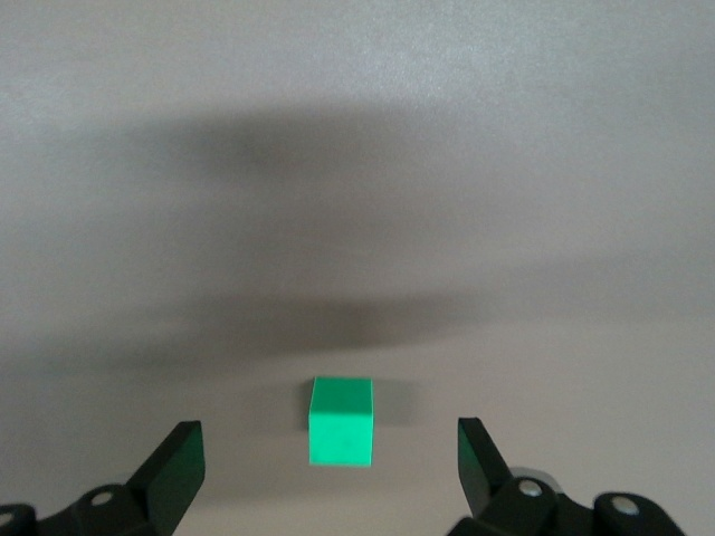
[request] What's the grasp width for the green cube, in millimetres?
[reply] roughly 35 mm
